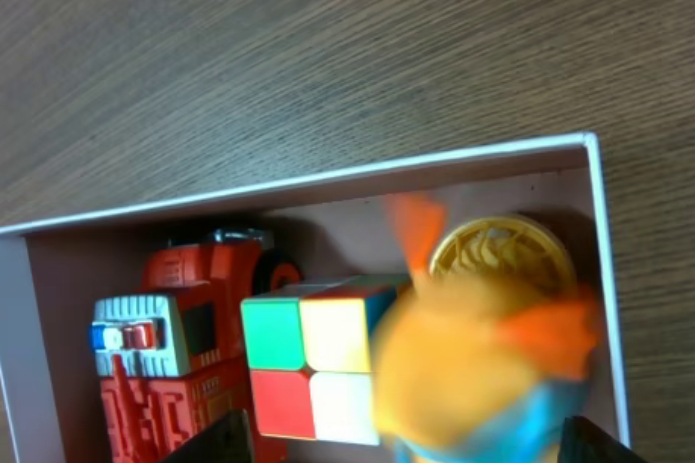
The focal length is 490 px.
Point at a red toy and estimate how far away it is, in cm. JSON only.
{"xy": [165, 332], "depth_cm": 16.1}
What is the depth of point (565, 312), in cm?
14.1
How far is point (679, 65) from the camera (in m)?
0.161
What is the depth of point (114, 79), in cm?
24.8
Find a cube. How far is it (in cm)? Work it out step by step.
Pixel: (339, 389)
Edges: (345, 374), (345, 442)
Span in pixels = 442 - 374 = 68 px
Actual span: about 2.3 cm
Distance = focal length * actual span / span in pixels = 490 * 2.3 / 68 = 16.6 cm
